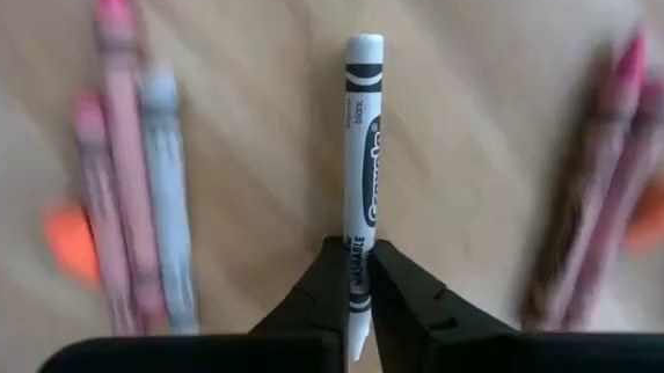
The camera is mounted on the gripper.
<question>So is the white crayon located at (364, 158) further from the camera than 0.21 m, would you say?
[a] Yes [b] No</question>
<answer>b</answer>
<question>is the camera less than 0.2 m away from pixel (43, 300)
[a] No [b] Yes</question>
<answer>b</answer>
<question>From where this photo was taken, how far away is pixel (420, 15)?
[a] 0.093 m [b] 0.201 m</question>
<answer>a</answer>
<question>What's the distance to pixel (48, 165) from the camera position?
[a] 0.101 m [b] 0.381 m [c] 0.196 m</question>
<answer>a</answer>
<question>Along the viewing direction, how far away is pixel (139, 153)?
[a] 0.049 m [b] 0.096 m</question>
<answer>b</answer>
